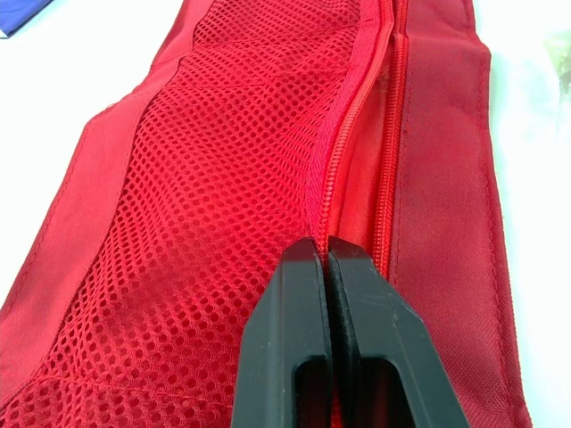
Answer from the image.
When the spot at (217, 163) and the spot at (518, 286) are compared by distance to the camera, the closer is the spot at (518, 286).
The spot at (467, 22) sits 16.9 cm from the camera.
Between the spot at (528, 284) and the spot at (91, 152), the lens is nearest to the spot at (528, 284).
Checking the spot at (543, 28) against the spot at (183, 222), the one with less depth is the spot at (183, 222).
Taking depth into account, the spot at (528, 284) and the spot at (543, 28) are 13.2 cm apart.
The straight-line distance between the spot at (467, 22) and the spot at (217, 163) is 14.0 cm.
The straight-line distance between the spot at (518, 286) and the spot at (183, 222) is 10.9 cm.
